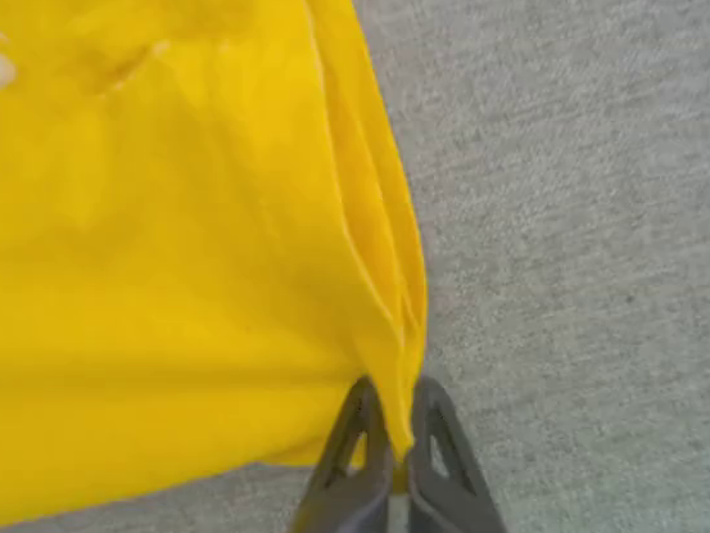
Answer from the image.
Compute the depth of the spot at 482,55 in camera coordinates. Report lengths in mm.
Roughly 109 millimetres.

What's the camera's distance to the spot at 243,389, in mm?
107 millimetres from the camera.

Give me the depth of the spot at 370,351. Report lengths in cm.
The camera is 10.2 centimetres from the spot at 370,351.

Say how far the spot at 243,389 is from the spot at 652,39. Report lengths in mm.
Close to 88 millimetres.

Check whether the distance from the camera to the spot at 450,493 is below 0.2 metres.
yes

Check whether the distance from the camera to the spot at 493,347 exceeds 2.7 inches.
yes

